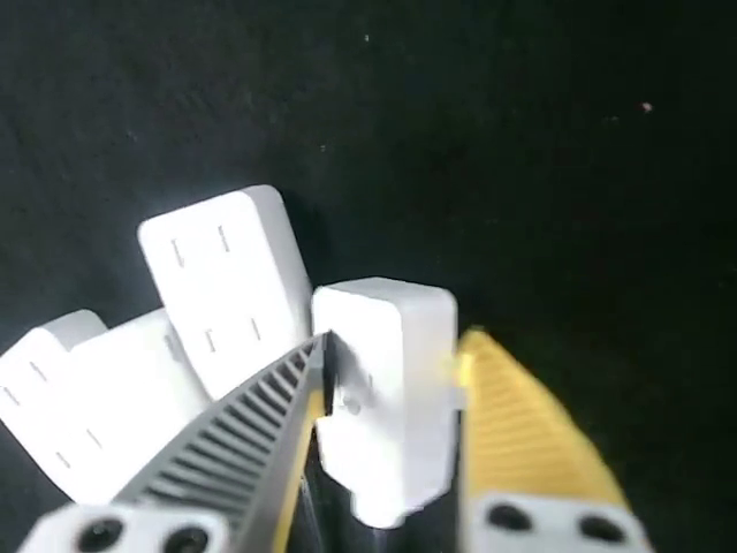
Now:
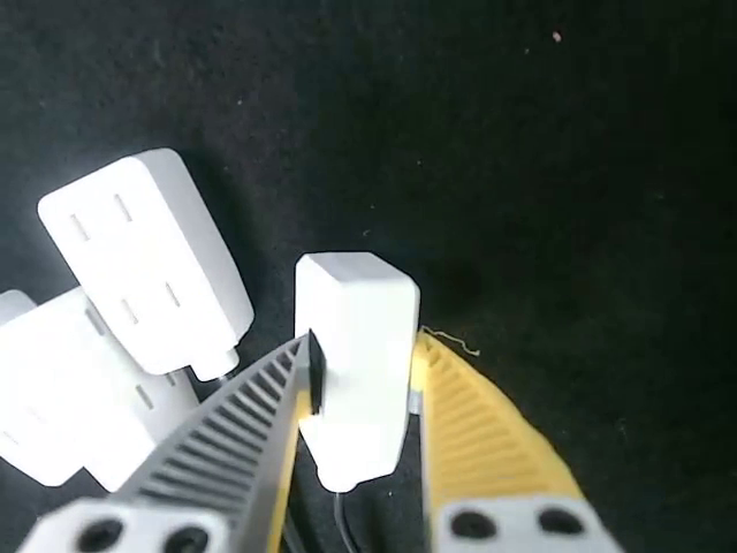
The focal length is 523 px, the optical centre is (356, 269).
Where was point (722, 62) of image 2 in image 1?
out of view
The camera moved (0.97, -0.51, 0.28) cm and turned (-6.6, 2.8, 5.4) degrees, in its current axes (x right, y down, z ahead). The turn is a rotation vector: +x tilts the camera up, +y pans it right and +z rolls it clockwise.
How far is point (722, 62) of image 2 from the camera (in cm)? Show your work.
In image 1: out of view, so can't triangulate
Estimated depth: about 11.6 cm
